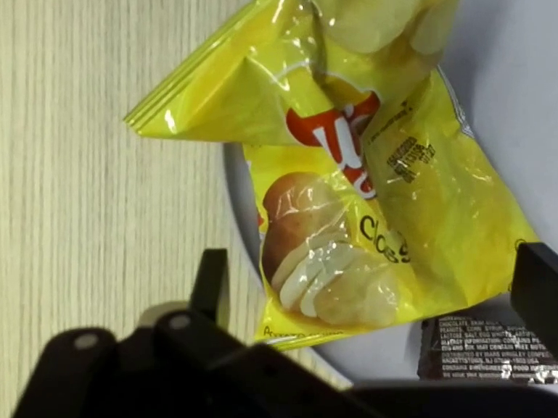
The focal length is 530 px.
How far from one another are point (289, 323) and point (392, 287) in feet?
0.151

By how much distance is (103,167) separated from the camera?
0.271 metres

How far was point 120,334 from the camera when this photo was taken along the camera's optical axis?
28.2cm

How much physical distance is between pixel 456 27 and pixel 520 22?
0.025 meters

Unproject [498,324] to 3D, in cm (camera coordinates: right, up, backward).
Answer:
(9.7, -5.1, -23.6)

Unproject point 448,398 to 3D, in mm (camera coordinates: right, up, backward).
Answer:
(30, -34, -95)

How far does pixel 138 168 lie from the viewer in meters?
0.266

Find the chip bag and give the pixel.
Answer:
(368,170)

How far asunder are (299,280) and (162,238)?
9.3 centimetres

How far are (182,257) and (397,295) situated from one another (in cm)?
11.6

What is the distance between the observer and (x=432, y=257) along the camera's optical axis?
208 millimetres

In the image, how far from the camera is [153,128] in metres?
0.193

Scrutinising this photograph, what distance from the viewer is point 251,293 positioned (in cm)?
25.9

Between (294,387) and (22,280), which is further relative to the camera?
(22,280)

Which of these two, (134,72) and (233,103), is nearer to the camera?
(233,103)

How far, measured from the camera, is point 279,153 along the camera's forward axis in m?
0.208

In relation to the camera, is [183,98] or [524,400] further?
[183,98]

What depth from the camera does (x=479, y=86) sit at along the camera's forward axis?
228 millimetres
